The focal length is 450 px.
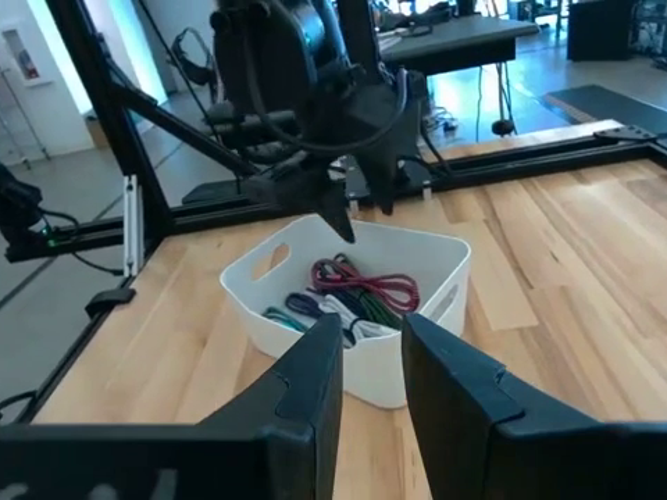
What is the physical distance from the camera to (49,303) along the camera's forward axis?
2293 mm

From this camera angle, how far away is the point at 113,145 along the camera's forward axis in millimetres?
631

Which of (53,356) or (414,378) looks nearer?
(414,378)

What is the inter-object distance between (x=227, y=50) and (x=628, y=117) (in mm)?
3402

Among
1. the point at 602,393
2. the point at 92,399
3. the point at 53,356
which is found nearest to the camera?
the point at 602,393

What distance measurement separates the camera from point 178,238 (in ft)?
2.287

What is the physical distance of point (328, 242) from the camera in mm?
464

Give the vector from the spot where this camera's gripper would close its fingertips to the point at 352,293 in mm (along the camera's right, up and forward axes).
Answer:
(7, -22, 313)

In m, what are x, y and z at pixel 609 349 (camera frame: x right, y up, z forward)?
(0.218, -0.079, 0.350)

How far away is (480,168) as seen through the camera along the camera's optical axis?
65.5 centimetres

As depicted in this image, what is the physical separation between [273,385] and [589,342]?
370 mm

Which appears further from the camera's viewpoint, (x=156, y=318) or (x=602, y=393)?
(x=156, y=318)

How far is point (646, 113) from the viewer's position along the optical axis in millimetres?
2933

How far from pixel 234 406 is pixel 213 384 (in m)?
0.370

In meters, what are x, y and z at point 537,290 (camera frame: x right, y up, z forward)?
(0.195, -0.039, 0.427)

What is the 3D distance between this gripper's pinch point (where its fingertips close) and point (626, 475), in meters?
0.072

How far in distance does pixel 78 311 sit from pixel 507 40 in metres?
2.161

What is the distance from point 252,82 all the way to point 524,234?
370 millimetres

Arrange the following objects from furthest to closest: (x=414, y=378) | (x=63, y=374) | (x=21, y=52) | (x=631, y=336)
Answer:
(x=21, y=52), (x=63, y=374), (x=631, y=336), (x=414, y=378)

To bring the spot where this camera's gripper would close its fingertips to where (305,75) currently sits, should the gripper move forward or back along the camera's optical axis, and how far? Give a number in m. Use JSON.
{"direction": "forward", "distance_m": 0.168}

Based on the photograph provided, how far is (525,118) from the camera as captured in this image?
3264 mm

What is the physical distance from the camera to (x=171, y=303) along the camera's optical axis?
0.538 metres

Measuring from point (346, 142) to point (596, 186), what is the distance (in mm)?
402

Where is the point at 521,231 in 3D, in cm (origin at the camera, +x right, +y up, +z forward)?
(22.0, 2.2, 52.3)

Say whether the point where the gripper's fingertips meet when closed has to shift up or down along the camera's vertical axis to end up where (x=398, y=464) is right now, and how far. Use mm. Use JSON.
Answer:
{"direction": "down", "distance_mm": 127}

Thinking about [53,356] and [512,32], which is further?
[53,356]

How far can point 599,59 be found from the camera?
14.093ft
